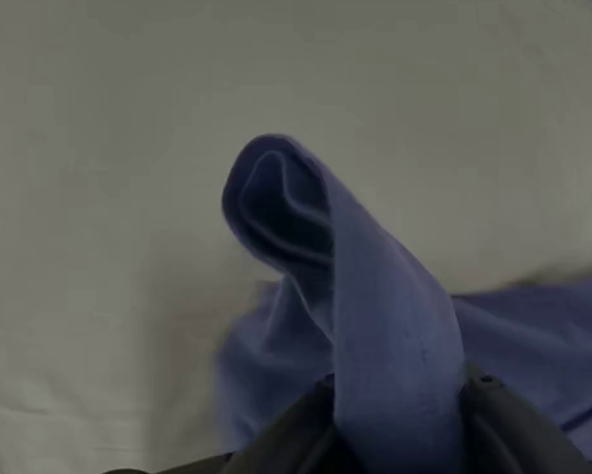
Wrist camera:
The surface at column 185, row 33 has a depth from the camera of 36 centimeters.
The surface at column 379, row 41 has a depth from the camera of 37 centimeters.
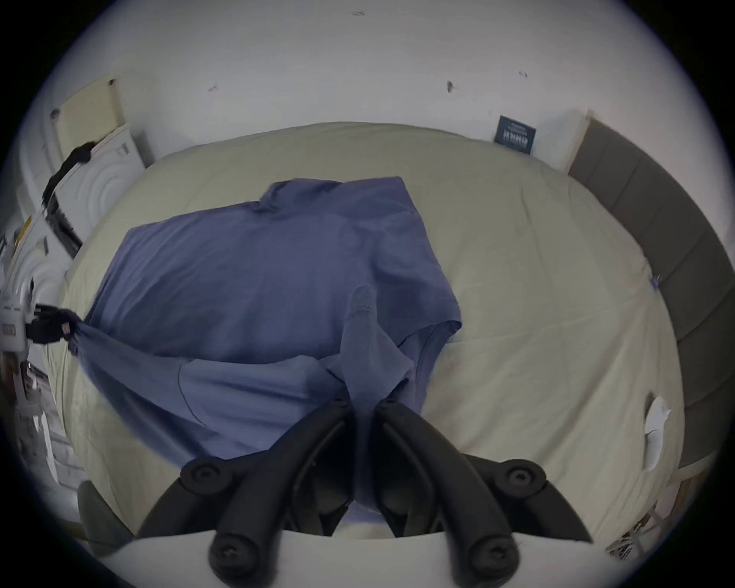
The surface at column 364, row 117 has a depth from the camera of 66 centimeters.
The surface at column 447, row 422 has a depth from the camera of 15 centimeters.
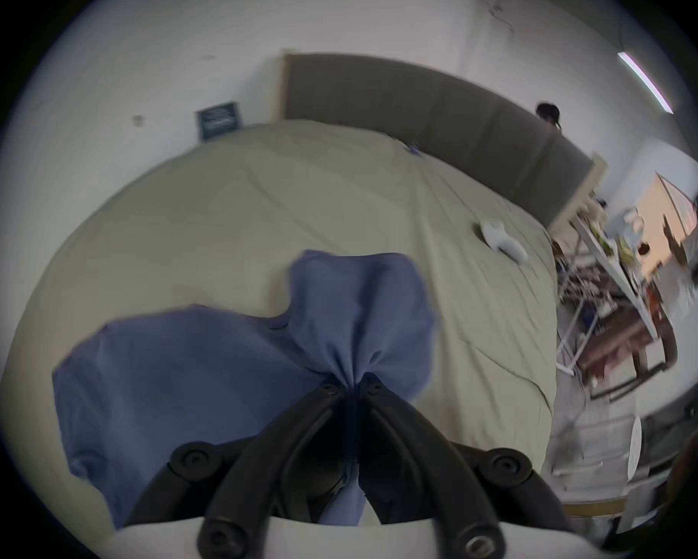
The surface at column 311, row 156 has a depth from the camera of 46 centimeters.
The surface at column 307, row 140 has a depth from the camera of 53 centimeters.
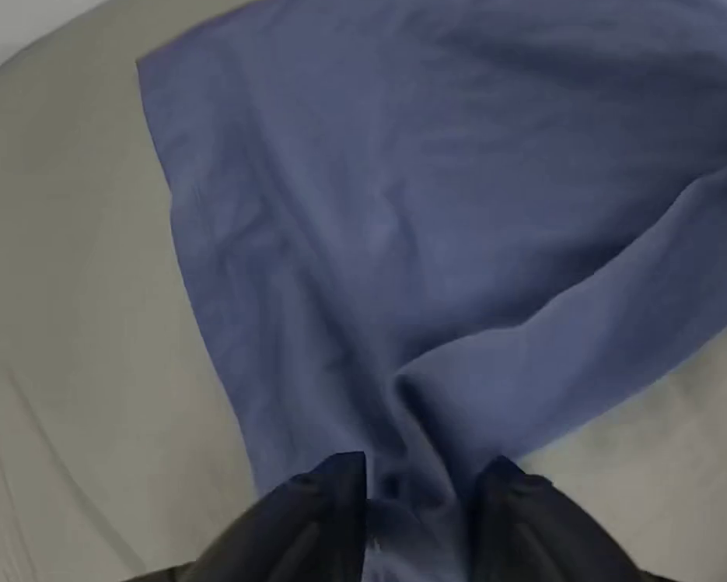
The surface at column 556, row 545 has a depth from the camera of 6 centimeters.
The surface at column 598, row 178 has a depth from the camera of 19 centimeters.
